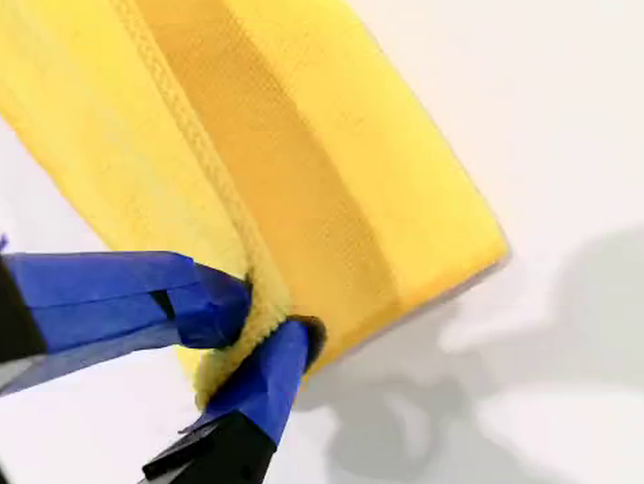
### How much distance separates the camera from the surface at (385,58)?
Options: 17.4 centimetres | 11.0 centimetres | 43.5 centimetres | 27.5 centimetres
17.4 centimetres

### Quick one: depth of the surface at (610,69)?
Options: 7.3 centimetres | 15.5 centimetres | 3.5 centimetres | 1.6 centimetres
15.5 centimetres

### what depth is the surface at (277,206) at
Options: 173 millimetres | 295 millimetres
173 millimetres

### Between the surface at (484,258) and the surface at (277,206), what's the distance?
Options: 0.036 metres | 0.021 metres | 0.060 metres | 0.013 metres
0.060 metres

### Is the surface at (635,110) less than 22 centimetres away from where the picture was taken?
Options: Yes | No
Yes

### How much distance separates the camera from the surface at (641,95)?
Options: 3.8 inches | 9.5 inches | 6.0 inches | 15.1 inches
6.0 inches

